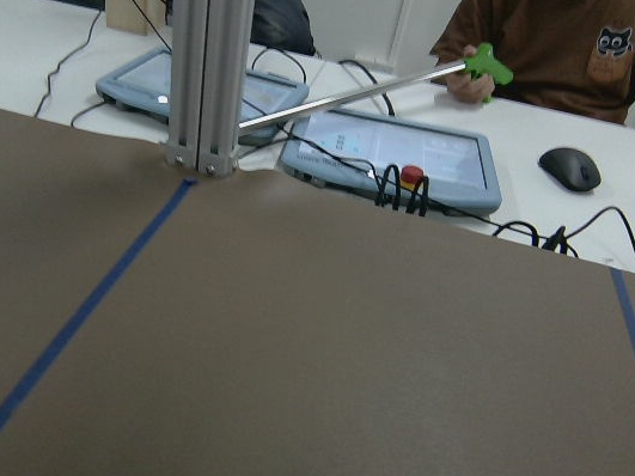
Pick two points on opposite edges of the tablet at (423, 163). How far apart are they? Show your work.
Physical size ~ 28.8 cm
Endpoints: (293, 138), (497, 177)
Size in the image = sqrt((497 - 293)**2 + (177 - 138)**2) = 208 px
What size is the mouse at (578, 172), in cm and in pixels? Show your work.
Physical size ~ 9.1 cm
Endpoints: (550, 149), (595, 186)
Size in the image = sqrt((595 - 550)**2 + (186 - 149)**2) = 58 px
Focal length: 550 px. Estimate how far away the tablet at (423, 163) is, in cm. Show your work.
Distance from the camera = focal length * physical size / size in the image = 550 * 28.8 / 208 = 76.2 cm
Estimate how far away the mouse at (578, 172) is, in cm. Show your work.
Distance from the camera = focal length * physical size / size in the image = 550 * 9.1 / 58 = 86.3 cm
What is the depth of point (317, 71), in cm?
111.5
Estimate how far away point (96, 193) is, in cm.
49.7
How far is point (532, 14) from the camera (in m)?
1.223
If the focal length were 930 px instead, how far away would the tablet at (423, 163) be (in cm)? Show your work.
Distance from the camera = focal length * physical size / size in the image = 930 * 28.8 / 208 = 128.8 cm
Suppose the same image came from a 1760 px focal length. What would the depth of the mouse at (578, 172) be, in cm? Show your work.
Distance from the camera = focal length * physical size / size in the image = 1760 * 9.1 / 58 = 276.1 cm
